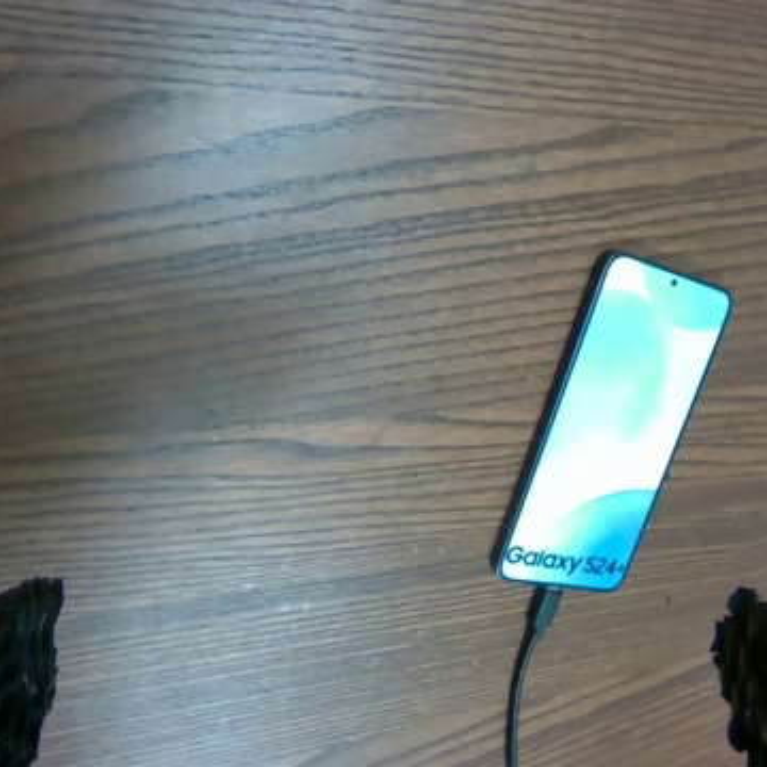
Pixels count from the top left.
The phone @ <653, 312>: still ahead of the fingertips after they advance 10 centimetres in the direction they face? yes
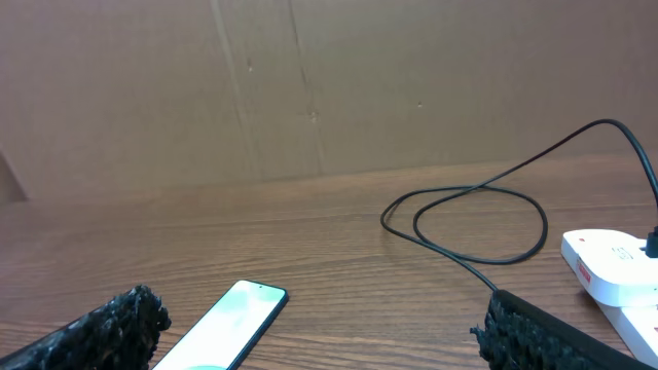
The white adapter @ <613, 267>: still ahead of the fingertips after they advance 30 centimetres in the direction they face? no
